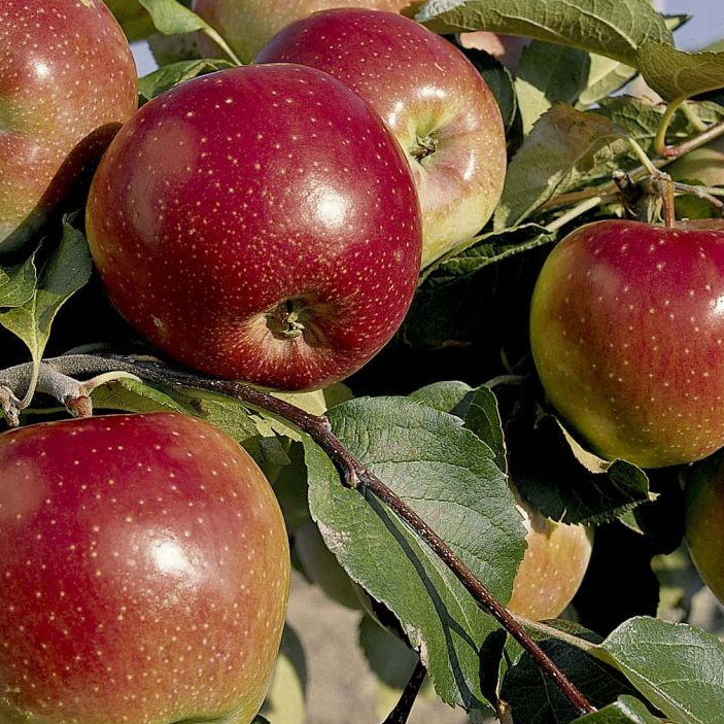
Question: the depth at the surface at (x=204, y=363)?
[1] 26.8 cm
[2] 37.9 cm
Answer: 2

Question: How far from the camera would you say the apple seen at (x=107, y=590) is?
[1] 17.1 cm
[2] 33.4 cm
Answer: 2

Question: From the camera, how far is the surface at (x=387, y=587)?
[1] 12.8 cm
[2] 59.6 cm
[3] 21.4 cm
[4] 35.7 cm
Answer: 4

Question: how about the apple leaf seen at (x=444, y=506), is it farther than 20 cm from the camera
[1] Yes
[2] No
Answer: 1

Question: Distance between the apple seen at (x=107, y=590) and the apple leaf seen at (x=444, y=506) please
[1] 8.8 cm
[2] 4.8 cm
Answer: 1

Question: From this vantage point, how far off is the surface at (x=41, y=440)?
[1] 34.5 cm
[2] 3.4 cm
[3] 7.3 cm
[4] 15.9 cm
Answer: 1

